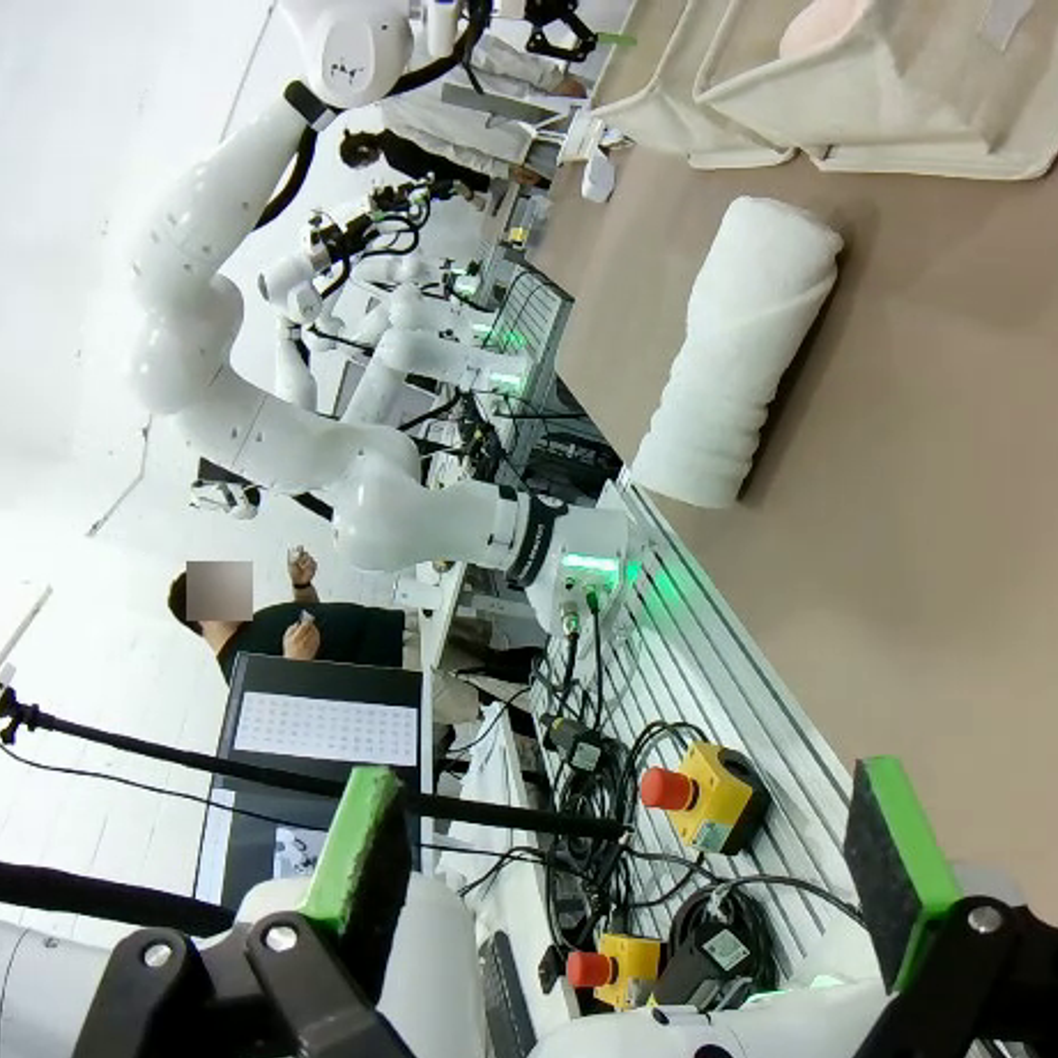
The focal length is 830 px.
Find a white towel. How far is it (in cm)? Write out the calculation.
Position in the image: (739, 343)
Endpoints: (670, 497), (797, 207)
Size in the image = √((797 - 670)² + (497 - 207)²) = 317 px
Actual size ≈ 21.9 cm
Depth = focal length × actual size / size in the image = 830 × 21.9 / 317 = 57.3 cm
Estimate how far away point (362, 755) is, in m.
1.35
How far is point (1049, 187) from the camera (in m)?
0.36
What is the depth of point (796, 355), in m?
0.57
